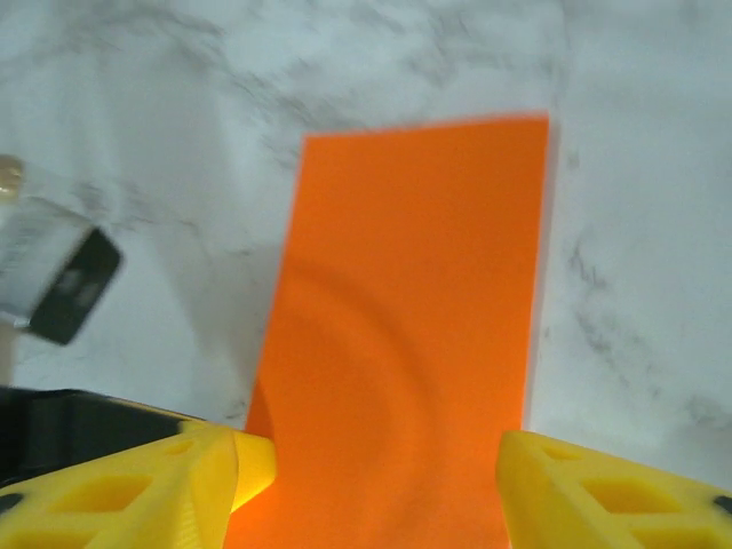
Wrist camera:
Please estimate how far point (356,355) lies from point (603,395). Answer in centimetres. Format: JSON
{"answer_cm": 8.3}
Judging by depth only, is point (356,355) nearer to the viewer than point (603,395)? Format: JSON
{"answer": false}
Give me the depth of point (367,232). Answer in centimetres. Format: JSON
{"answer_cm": 17.9}
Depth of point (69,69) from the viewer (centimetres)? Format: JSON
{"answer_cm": 32.7}
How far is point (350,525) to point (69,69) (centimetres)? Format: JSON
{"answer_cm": 36.2}
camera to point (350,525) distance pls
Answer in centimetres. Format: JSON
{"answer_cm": 15.8}
